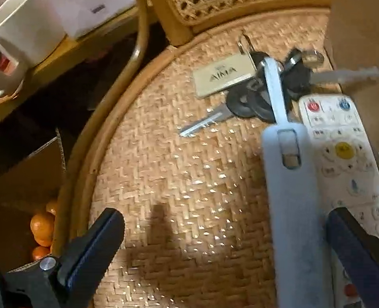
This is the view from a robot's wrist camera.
The depth of the woven chair seat at pixel (x=189, y=198) is 157 millimetres.
Of the spot at pixel (x=108, y=201) and the spot at pixel (x=281, y=211), the one farther from the camera is the spot at pixel (x=108, y=201).
For the spot at pixel (x=222, y=28) versus the white remote at pixel (x=345, y=158), closer to the camera is the white remote at pixel (x=345, y=158).
In camera coordinates, the spot at pixel (x=113, y=233) has a depth of 105 millimetres.
From the viewpoint of this photo, the spot at pixel (x=86, y=26) is 245 millimetres away.
